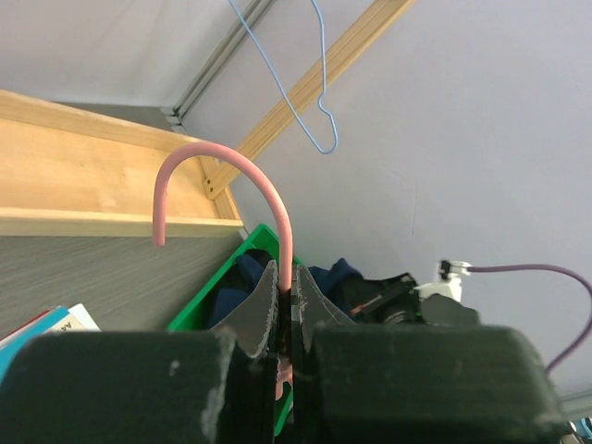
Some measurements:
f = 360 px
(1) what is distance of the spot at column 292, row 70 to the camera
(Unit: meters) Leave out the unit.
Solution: 0.801
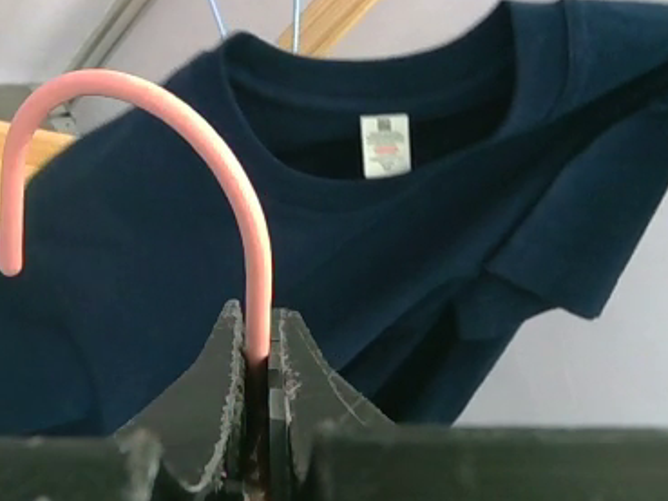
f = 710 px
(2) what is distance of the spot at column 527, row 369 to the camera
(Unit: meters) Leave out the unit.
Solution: 0.790
